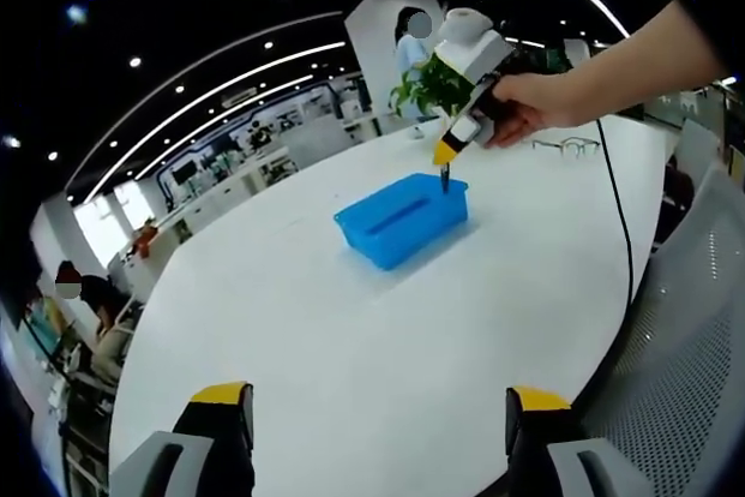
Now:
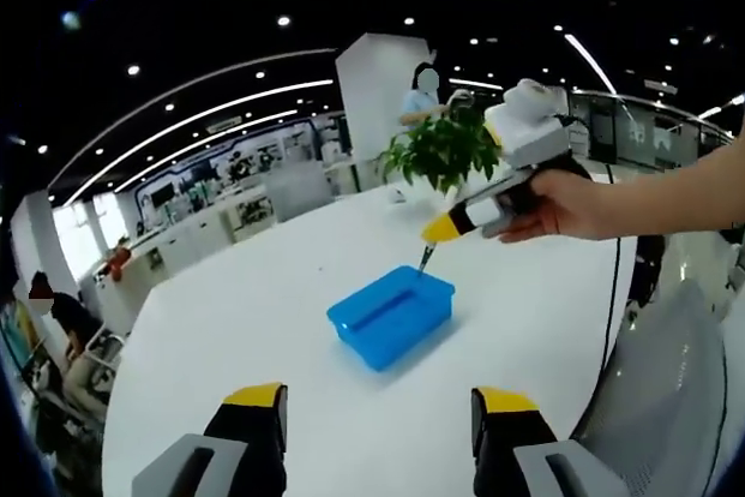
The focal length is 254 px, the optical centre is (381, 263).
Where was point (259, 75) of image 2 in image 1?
[268, 45]
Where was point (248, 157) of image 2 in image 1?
[268, 125]
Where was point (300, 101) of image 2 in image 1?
[314, 66]
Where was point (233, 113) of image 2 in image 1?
[247, 85]
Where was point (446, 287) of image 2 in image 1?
[460, 185]
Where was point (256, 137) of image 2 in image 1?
[274, 106]
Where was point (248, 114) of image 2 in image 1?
[263, 84]
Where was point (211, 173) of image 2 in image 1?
[232, 144]
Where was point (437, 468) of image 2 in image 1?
[452, 374]
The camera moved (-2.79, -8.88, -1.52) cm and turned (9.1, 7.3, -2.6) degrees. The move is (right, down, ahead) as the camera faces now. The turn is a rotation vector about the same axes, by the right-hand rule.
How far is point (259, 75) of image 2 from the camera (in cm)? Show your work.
In image 1: (268, 45)
Lens distortion: too large to triangulate
Depth ≈ 268.7 cm
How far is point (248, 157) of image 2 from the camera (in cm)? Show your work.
In image 1: (268, 125)
Lens distortion: too large to triangulate
Depth ≈ 437.4 cm
